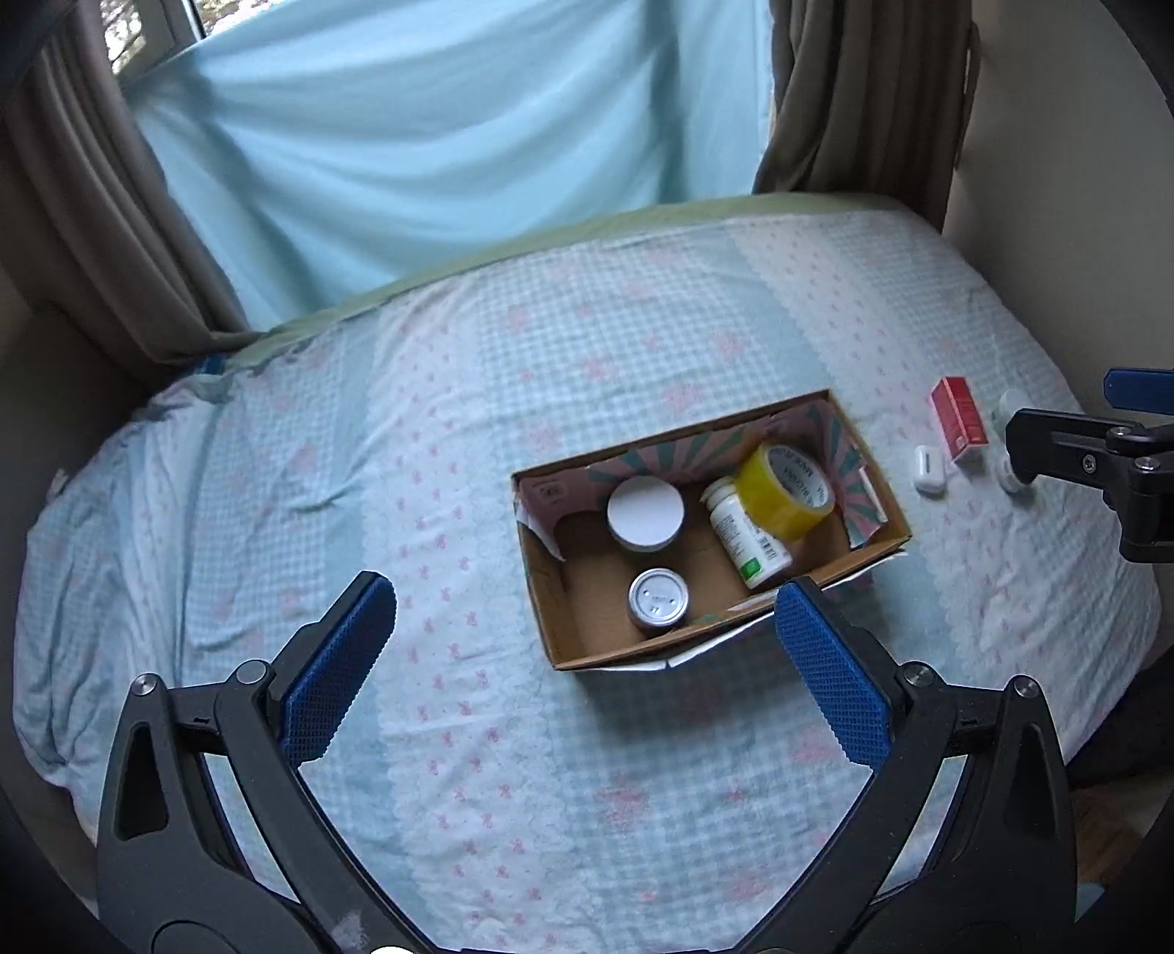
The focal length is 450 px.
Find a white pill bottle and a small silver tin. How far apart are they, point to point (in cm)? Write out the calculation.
White pill bottle: at (745, 536), depth ≈ 41.0 cm
Small silver tin: at (659, 599), depth ≈ 38.9 cm
Gap across the image ≈ 10.1 cm
Depth gap = 41.0 − 38.9 = 2.1 cm
Straight-line distance = √(gap across the image² + depth gap²) = √(10.1² + 2.1²) = 10.3 cm
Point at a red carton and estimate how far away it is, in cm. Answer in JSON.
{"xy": [960, 419], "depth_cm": 43.3}
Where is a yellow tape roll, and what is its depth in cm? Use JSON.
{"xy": [786, 489], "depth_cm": 42.0}
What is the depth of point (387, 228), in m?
0.780
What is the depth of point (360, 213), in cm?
73.2
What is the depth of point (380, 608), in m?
0.099
